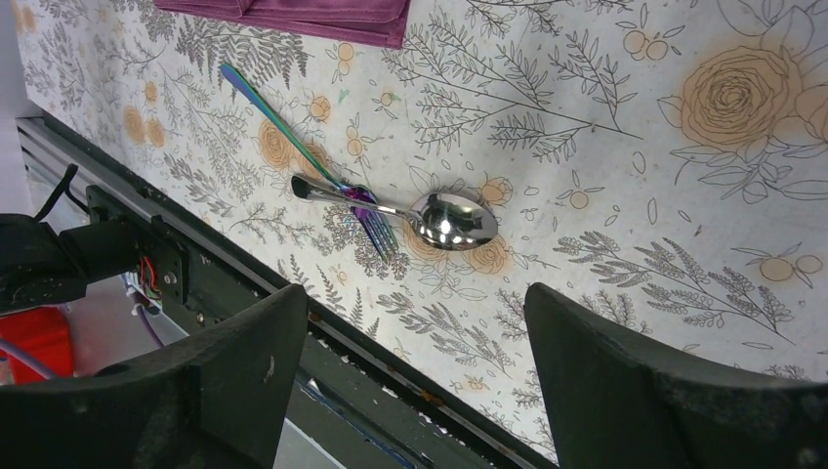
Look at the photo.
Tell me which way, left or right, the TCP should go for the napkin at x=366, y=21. left
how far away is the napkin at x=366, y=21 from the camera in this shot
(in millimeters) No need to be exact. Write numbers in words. two hundred fifty-five millimetres
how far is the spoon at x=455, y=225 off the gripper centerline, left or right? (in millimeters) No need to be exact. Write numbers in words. twenty-three millimetres right
